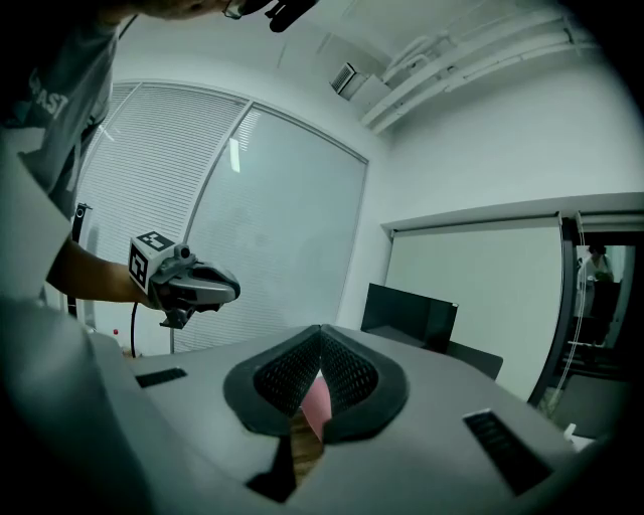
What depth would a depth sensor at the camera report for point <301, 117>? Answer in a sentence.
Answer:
Point <301, 117> has a depth from the camera of 97.9 centimeters.
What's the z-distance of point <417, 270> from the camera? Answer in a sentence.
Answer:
Measured from the camera, point <417, 270> is 109.5 centimeters away.
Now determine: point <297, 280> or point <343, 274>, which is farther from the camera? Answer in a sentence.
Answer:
Comparing point <297, 280> with point <343, 274>, the object at greater depth is point <343, 274>.
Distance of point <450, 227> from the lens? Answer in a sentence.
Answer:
The depth of point <450, 227> is 90.4 centimeters.
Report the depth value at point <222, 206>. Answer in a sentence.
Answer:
The camera is separated from point <222, 206> by 80.3 centimeters.
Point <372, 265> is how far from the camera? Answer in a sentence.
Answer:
Measured from the camera, point <372, 265> is 132.0 centimeters away.
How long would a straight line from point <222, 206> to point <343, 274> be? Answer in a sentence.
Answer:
A straight line from point <222, 206> to point <343, 274> would be 97.0 centimeters long.
